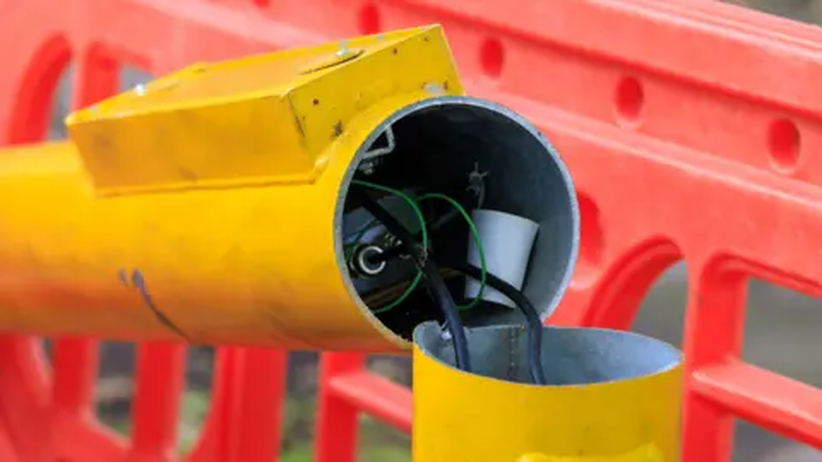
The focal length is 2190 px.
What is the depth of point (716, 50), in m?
1.584
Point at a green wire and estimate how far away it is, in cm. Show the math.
Location: (422, 238)
Edge pixels: (396, 190), (405, 300)
Span in the image = sqrt((405 - 396)^2 + (300 - 190)^2) = 110 px
Actual span ≈ 7.2 cm
Distance = focal length * actual span / span in the image = 2190 * 7.2 / 110 = 143.3 cm
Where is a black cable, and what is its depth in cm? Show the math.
Location: (430, 279)
Edge pixels: (363, 192), (470, 370)
Span in the image = sqrt((470 - 363)^2 + (370 - 192)^2) = 208 px
Actual span ≈ 13.0 cm
Distance = focal length * actual span / span in the image = 2190 * 13.0 / 208 = 136.9 cm
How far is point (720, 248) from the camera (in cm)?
158.0
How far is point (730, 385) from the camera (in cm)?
158.0
